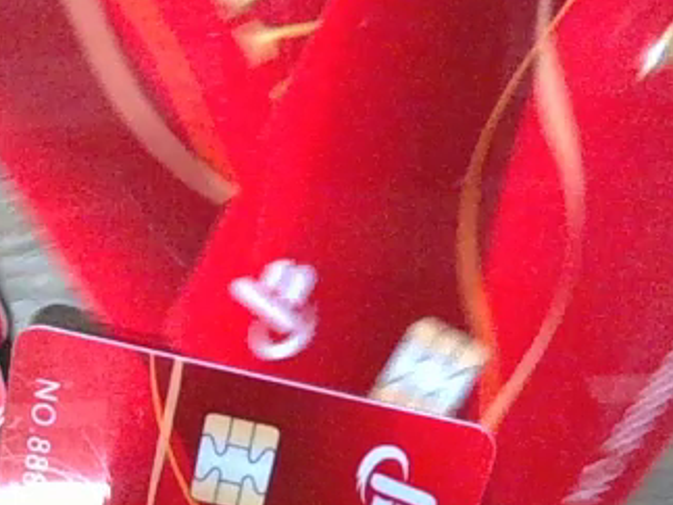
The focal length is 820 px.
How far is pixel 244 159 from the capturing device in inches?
3.04

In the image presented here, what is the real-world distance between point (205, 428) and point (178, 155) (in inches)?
1.08

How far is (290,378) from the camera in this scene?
0.081 metres

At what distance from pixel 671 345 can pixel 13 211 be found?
2.58 inches

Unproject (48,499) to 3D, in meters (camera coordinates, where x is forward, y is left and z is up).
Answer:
(0.083, 0.031, -0.026)

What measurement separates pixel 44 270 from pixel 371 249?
0.106 ft

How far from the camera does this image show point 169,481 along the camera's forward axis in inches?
3.25

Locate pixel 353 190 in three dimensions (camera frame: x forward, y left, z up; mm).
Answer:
(78, -1, 6)

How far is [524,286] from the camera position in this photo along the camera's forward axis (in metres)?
0.080

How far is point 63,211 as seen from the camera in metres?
0.078

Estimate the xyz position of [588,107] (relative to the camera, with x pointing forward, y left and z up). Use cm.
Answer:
(7.6, -2.3, 1.3)

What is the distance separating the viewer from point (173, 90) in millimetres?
75

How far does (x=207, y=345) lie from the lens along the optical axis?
81mm

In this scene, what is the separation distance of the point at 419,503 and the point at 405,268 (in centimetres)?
2.5

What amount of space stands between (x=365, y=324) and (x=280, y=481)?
1.9 cm

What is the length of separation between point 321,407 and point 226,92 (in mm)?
32

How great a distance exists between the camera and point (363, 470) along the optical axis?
0.083 m

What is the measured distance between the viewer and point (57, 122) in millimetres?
76
